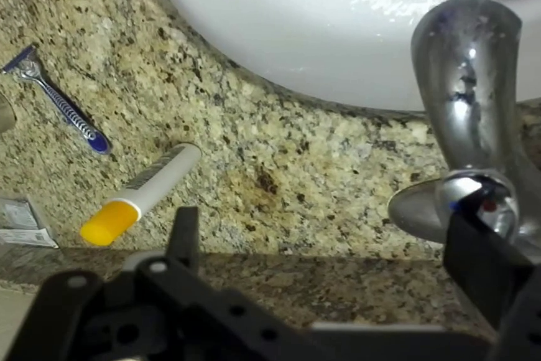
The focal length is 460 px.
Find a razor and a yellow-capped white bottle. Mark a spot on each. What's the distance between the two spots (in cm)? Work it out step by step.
Razor: pixel (61, 102), depth ≈ 44.8 cm
Yellow-capped white bottle: pixel (161, 183), depth ≈ 35.0 cm
Gap across the image ≈ 13.9 cm
Depth gap = 44.8 - 35.0 = 9.8 cm
Total distance = sqrt(gap across the image^2 + depth gap^2) = sqrt(13.9^2 + 9.8^2) = 17.0 cm
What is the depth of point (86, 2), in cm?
36.8
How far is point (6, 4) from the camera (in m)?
0.425
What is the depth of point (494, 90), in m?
0.174
